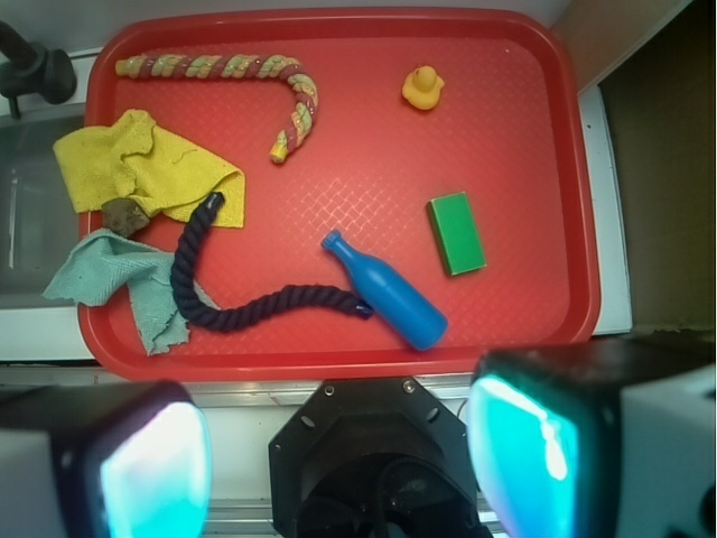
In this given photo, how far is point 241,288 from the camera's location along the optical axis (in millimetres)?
299

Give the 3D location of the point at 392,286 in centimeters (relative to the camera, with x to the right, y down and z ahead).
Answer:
(3.9, 0.9, 27.4)

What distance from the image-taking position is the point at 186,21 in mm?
298

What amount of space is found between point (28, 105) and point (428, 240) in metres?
0.388

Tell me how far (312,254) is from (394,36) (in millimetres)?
208

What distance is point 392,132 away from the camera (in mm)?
312

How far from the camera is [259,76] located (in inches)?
12.11

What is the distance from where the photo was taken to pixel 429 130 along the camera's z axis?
1.026 feet

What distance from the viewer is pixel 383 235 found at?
0.999ft

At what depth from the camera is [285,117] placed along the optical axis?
0.310m

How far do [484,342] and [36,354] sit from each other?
0.381 meters

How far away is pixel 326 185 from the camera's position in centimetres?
30.7

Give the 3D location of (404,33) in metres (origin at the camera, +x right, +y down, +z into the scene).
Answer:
(0.057, -0.212, 0.315)

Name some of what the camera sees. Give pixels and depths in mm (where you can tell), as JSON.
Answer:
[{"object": "yellow cloth", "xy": [136, 168], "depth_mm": 287}, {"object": "tray", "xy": [504, 135], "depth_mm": 314}, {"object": "dark navy rope", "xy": [227, 318]}, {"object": "striped rope", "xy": [225, 67]}, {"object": "green block", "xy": [456, 232], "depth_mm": 296}, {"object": "yellow duck", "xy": [422, 89], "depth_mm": 301}]

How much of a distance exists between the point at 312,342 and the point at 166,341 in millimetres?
114
